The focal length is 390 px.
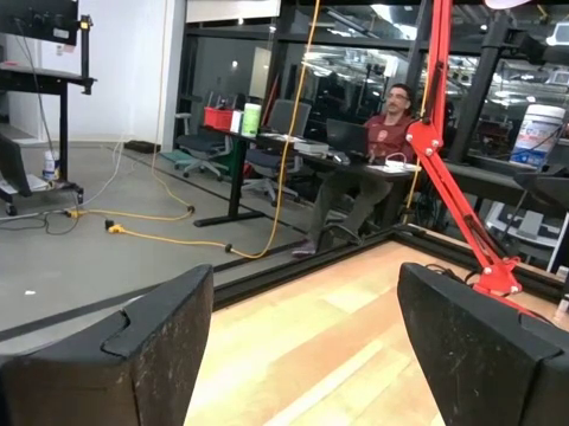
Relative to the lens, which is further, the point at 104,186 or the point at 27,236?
the point at 104,186

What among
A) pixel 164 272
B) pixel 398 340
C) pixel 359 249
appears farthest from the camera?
pixel 164 272

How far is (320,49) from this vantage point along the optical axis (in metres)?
3.966

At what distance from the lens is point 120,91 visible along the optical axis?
4183 mm

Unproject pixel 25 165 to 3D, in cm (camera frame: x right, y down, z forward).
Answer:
(-200.3, -37.1, 289.0)

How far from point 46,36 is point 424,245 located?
2.678 metres

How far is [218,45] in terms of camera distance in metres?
4.425

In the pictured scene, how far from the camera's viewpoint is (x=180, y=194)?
349.5 centimetres

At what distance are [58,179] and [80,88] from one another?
67.9 centimetres

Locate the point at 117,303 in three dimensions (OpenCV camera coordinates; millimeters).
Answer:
(-765, 416, 1729)

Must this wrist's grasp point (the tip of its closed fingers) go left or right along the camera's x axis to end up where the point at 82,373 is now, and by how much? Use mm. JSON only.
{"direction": "left", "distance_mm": 32}

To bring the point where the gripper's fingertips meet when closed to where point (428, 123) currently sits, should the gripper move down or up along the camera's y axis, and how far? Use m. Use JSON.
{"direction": "up", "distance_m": 0.148}

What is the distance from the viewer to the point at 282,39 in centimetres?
418.4

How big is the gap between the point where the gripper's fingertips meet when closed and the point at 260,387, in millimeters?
270

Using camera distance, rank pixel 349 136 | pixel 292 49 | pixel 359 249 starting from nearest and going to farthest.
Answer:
1. pixel 359 249
2. pixel 349 136
3. pixel 292 49

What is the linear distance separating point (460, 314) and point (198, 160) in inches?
165.81

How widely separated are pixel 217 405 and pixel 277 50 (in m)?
4.340

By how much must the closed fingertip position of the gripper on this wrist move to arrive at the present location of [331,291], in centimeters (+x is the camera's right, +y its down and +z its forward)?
(5.8, 9.0, 43.0)

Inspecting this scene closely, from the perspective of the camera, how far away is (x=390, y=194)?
84.73 inches

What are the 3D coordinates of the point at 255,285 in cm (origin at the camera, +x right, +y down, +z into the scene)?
(-3.8, 9.4, 49.2)

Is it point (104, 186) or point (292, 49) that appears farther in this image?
point (292, 49)

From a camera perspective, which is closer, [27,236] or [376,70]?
[27,236]

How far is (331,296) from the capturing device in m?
0.528

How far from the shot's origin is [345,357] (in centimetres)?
40.2

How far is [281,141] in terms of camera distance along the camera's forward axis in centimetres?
233.5

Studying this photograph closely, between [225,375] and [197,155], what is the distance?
3.648 metres

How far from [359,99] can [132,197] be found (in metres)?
2.255
